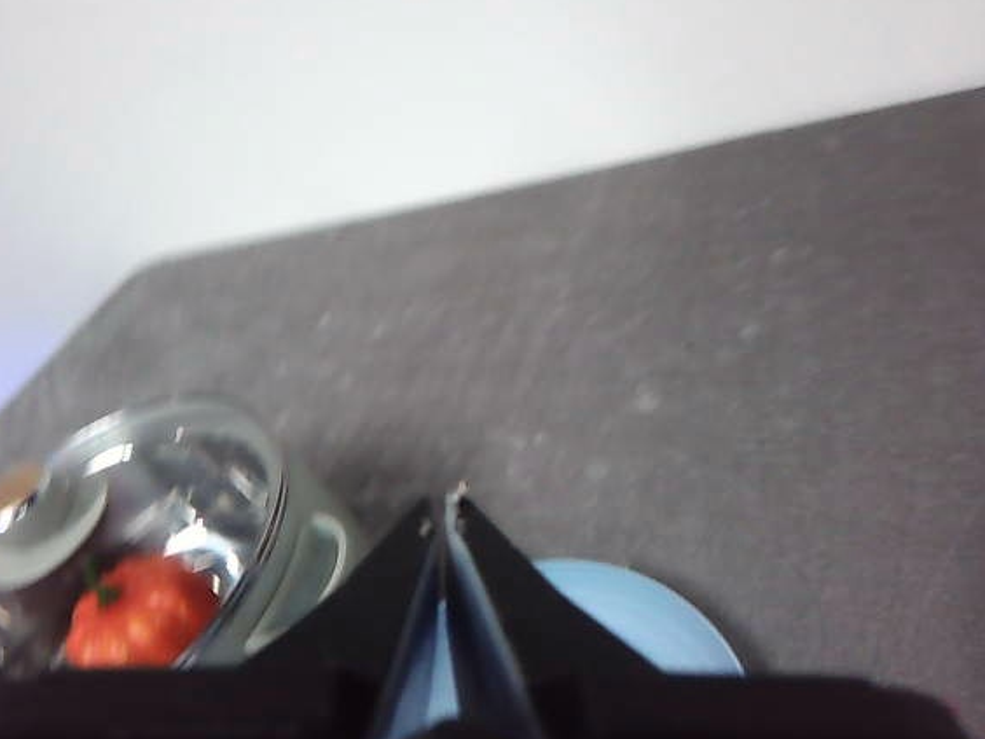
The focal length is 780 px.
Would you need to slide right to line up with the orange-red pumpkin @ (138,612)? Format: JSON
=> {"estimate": false}
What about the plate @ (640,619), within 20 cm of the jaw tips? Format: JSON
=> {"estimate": false}
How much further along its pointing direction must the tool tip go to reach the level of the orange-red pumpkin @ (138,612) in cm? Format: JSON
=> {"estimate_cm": 22.5}
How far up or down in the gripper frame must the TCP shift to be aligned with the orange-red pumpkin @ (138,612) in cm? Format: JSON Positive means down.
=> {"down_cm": 19.9}
